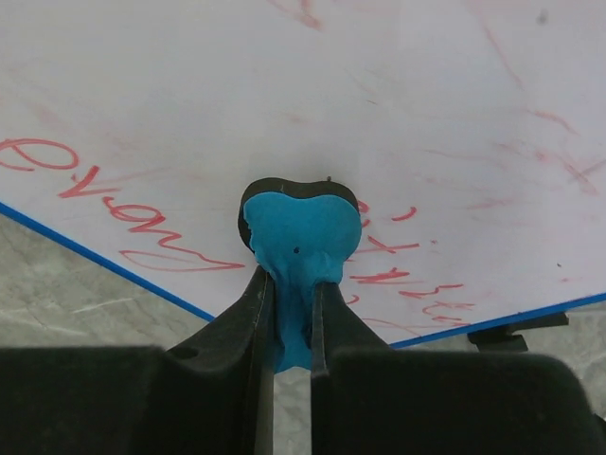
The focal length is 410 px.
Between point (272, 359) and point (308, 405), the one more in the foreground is point (272, 359).
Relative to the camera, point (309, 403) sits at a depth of 28 cm.
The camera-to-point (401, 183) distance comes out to 12 cm.
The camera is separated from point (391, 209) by 13 cm.
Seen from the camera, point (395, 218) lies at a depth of 14 cm.
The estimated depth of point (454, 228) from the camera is 14 cm.
